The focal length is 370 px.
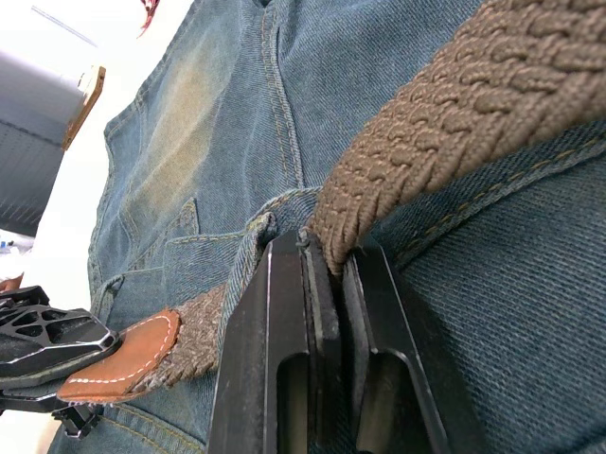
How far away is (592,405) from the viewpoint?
0.205ft

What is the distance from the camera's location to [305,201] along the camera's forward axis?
114 mm

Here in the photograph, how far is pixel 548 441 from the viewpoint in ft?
0.21

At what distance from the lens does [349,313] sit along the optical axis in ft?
0.22

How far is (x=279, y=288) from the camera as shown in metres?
0.07

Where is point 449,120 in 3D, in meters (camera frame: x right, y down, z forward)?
(0.025, -0.017, 0.061)

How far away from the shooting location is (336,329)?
0.06 m

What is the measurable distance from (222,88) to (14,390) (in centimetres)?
19.0

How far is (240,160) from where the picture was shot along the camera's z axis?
0.19 meters

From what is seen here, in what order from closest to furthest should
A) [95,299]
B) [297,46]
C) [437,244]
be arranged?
1. [437,244]
2. [297,46]
3. [95,299]

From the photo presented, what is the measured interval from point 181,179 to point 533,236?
0.21 meters

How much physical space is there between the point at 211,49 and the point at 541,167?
263 millimetres

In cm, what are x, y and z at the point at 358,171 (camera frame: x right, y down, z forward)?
(1.2, -1.0, 7.4)

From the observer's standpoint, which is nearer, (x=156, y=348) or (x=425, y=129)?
(x=425, y=129)

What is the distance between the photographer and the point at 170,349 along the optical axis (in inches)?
4.65

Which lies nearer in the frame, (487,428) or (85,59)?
(487,428)

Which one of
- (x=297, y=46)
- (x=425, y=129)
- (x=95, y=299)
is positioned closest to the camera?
(x=425, y=129)

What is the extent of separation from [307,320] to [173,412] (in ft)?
0.39

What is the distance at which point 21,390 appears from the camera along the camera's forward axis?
0.404ft

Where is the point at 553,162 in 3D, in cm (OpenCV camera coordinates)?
(5.2, -1.2, 7.5)

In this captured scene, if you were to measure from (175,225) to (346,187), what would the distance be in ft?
0.57

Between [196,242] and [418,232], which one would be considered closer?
[418,232]

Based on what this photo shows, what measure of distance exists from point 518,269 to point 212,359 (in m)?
0.08
